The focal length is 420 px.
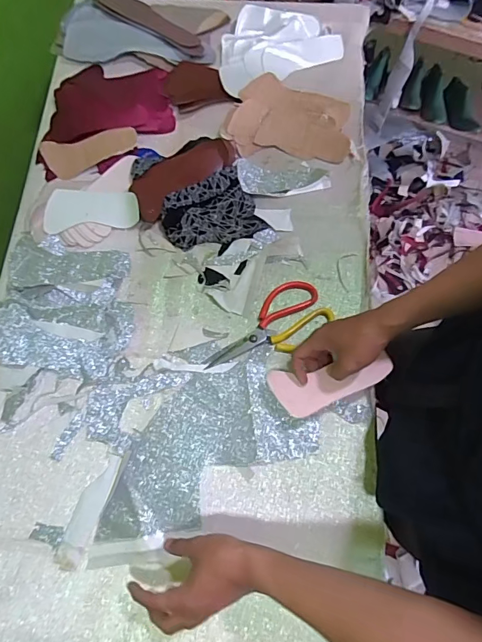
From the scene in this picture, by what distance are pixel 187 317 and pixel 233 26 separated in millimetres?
601

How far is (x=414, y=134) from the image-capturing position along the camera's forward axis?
65.35 inches

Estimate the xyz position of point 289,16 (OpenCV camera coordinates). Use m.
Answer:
(0.093, -0.581, 0.794)

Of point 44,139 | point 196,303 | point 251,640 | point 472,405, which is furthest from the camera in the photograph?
point 44,139

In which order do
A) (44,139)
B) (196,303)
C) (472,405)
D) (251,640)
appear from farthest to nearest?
(44,139) > (196,303) > (251,640) > (472,405)

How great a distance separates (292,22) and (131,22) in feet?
1.007

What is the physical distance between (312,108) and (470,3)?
64.8 centimetres

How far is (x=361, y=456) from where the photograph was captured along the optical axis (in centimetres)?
59.1

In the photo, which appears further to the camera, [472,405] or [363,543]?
[363,543]

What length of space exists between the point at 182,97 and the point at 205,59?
0.344ft

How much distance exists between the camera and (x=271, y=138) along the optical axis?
2.482ft

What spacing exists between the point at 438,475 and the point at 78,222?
2.080 feet

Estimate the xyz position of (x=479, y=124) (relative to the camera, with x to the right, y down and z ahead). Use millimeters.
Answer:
(805, -664, 1404)

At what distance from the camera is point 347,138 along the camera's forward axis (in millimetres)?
752

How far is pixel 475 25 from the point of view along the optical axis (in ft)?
3.353

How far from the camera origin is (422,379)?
0.487m

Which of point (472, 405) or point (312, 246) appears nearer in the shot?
point (472, 405)

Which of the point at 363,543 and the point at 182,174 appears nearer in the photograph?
the point at 363,543

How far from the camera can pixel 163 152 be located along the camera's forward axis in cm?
77.3

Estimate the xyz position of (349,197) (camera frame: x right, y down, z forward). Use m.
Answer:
(0.191, -0.217, 0.732)

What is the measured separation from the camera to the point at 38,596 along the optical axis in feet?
1.744

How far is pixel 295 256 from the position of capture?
68.8cm

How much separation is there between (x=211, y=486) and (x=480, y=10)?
125.6cm
